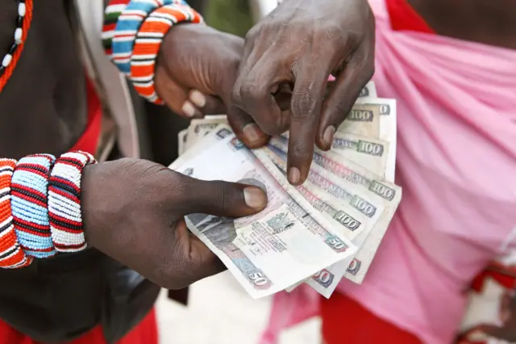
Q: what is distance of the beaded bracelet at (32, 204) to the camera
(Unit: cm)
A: 50.2 cm or so.
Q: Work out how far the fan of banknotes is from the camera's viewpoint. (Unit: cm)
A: It's roughly 60.6 cm from the lens.
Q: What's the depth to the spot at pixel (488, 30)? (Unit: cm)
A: Around 61.4 cm.
